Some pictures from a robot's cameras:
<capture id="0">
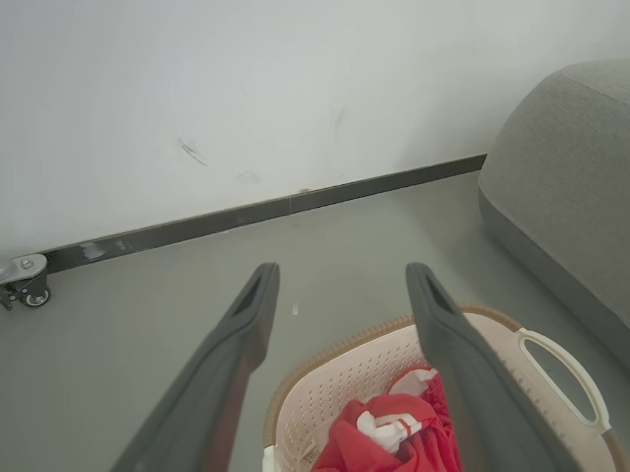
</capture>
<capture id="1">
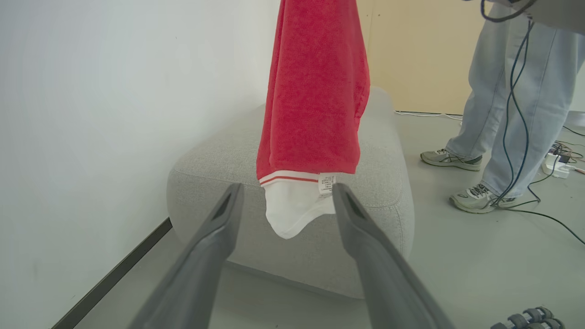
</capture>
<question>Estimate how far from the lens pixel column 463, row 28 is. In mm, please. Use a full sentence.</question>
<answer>The distance from the camera to pixel column 463, row 28 is 1442 mm.</answer>
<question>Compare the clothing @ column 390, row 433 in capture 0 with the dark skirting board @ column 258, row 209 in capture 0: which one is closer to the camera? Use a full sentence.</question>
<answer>Weighing the clothing @ column 390, row 433 in capture 0 against the dark skirting board @ column 258, row 209 in capture 0 for camera distance, the nearer is the clothing.</answer>
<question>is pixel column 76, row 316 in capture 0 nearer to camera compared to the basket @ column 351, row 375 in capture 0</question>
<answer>No</answer>
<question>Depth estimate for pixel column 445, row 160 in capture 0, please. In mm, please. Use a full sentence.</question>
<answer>Pixel column 445, row 160 in capture 0 appears at a camera distance of 741 mm.</answer>
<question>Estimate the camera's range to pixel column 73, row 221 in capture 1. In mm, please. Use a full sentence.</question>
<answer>The estimated depth of pixel column 73, row 221 in capture 1 from the camera is 480 mm.</answer>
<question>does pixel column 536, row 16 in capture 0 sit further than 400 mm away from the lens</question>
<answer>Yes</answer>
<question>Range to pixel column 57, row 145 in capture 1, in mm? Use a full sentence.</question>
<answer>The depth of pixel column 57, row 145 in capture 1 is 433 mm.</answer>
